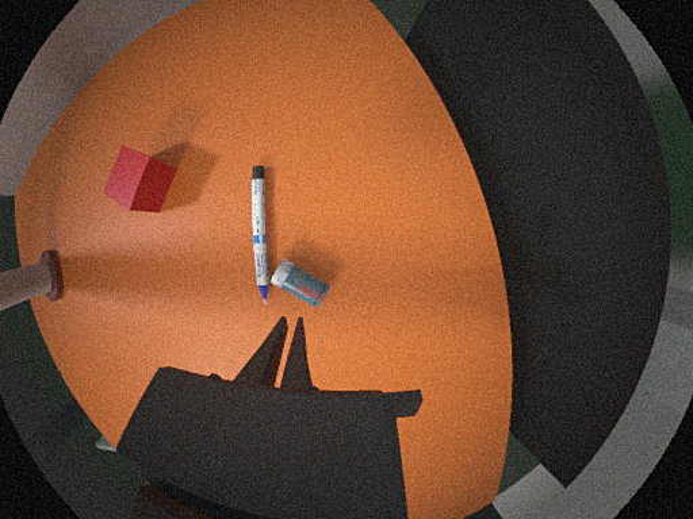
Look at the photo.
Query: From where this photo was taken, how far away is the marker located at x=260, y=229? No need to be exact. Use a full sentence.
Result: Relative to the camera, the marker located at x=260, y=229 sits at a depth of 8in.
Query: From where this photo was taken, how far away is the block located at x=138, y=181? No need to be exact. Use a full sentence.
Result: Relative to the camera, the block located at x=138, y=181 sits at a depth of 6in.
Query: From where this photo was taken, how far away is the battery located at x=299, y=283? No need to be exact. Use a full sentence.
Result: Relative to the camera, the battery located at x=299, y=283 sits at a depth of 8in.
Query: From where this photo was taken, how far away is the surface at x=200, y=166? No need to be exact. Use a full sentence.
Result: Relative to the camera, the surface at x=200, y=166 sits at a depth of 8in.
Query: From where this photo was taken, how far away is the surface at x=334, y=361? No need to be exact. Use a full sentence.
Result: Relative to the camera, the surface at x=334, y=361 sits at a depth of 10in.
